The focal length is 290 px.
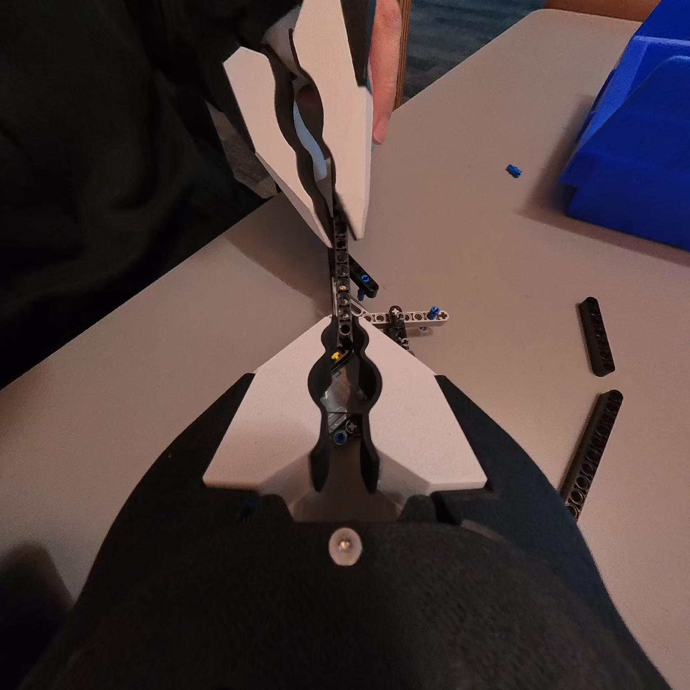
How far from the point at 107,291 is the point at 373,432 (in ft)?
0.870

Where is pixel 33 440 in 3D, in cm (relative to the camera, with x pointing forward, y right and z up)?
(18.6, -20.0, -6.1)

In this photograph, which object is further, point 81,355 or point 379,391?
point 81,355

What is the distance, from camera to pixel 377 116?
0.163 m

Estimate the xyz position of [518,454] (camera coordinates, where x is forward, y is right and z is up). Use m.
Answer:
(0.070, 0.042, -0.026)

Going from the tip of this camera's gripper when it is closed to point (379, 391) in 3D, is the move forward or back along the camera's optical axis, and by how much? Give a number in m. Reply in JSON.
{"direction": "back", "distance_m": 0.065}

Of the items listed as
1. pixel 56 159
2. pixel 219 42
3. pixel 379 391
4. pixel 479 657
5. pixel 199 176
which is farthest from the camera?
pixel 199 176

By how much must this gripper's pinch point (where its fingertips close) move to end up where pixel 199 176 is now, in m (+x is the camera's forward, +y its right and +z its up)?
(0.125, -0.140, 0.147)

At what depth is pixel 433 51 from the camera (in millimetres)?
1985

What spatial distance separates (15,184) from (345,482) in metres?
0.280

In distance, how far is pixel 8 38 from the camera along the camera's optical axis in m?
0.172

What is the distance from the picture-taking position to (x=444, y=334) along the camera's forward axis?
0.658ft

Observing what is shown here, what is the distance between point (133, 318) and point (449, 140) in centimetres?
34.6

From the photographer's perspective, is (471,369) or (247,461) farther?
(471,369)

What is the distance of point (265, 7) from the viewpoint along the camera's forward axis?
0.134 m

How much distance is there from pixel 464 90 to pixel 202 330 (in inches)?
16.16

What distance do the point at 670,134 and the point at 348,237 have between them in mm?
207

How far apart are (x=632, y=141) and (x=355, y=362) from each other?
22.4 cm

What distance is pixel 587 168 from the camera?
20.6 cm

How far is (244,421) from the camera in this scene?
0.077 metres

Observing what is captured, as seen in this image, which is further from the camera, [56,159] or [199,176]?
[199,176]

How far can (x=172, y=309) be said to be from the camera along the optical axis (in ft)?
0.747

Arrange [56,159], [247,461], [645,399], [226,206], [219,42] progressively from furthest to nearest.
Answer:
[226,206], [56,159], [645,399], [219,42], [247,461]

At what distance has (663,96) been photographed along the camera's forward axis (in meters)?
0.160

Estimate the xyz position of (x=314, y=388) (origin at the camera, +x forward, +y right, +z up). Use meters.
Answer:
(0.094, -0.010, -0.014)

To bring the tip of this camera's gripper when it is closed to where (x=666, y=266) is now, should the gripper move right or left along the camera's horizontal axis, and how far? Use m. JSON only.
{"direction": "right", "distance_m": 0.235}

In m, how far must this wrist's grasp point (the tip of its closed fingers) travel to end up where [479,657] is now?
0.128
